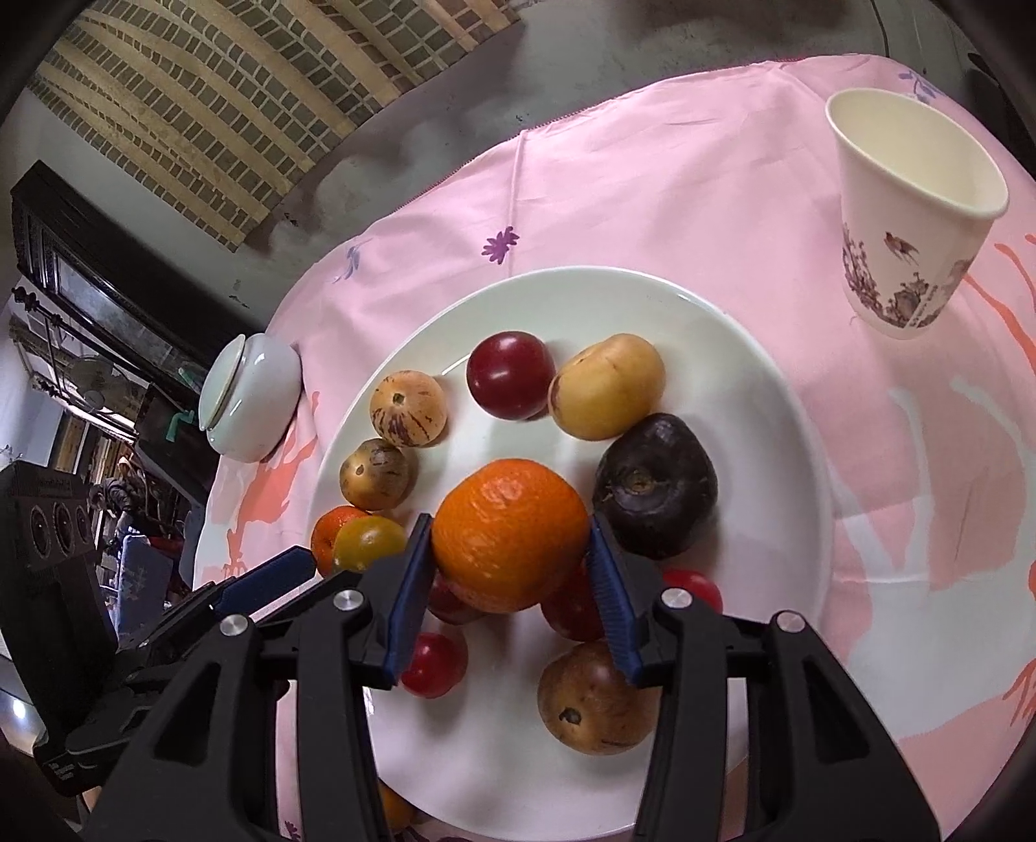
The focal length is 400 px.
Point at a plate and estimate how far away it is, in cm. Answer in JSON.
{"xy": [744, 362], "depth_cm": 12.1}
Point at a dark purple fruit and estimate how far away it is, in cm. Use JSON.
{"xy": [654, 486], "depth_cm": 12.3}
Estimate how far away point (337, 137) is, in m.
0.553
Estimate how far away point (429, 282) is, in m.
0.288
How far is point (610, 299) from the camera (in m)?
0.169
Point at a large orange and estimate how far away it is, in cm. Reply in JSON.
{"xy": [511, 534], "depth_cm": 9.8}
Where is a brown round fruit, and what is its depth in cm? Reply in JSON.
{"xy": [593, 699], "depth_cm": 9.5}
